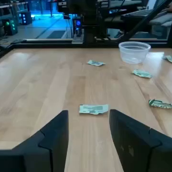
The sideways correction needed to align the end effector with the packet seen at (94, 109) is 32 millimeters to the right.
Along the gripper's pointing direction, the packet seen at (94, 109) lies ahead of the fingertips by 195 millimeters.
